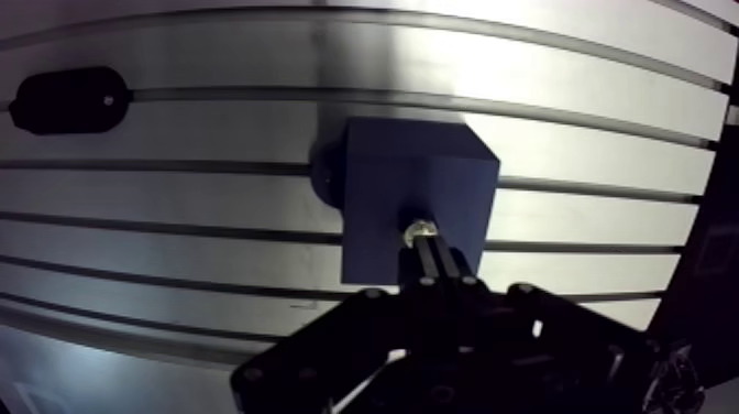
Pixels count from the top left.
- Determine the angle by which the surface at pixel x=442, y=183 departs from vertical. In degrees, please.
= 88
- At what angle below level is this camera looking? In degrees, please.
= 64
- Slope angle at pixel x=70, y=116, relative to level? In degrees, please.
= 2
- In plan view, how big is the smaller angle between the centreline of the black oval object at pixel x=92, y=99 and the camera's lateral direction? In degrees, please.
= 5
